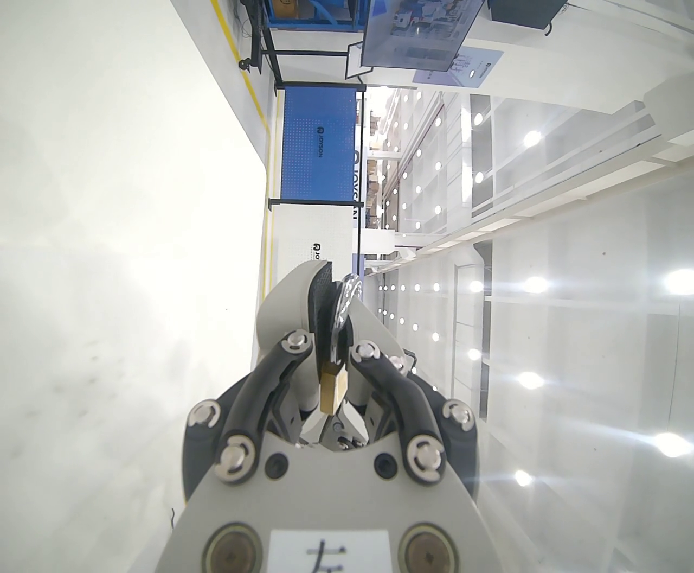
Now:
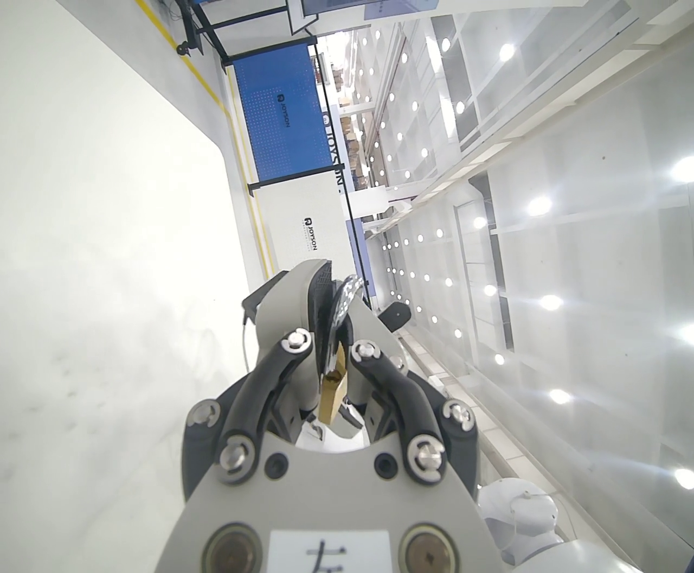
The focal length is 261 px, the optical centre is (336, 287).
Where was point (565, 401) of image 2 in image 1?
[527, 484]
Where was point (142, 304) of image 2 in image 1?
[171, 302]
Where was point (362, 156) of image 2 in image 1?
[379, 198]
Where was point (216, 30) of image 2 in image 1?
[277, 56]
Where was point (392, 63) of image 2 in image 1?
[426, 123]
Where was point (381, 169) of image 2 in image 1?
[395, 214]
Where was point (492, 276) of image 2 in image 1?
[478, 341]
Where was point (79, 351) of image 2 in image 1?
[110, 339]
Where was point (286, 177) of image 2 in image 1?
[306, 201]
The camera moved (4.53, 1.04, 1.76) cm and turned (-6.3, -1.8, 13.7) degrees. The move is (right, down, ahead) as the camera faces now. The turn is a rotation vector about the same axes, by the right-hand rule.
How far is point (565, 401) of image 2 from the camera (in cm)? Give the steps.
Match in image 1: (527, 484)
Lens distortion: too large to triangulate
Depth ≈ 538.0 cm
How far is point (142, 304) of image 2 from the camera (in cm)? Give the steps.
Match in image 1: (171, 302)
Lens distortion: too large to triangulate
Depth ≈ 28.9 cm
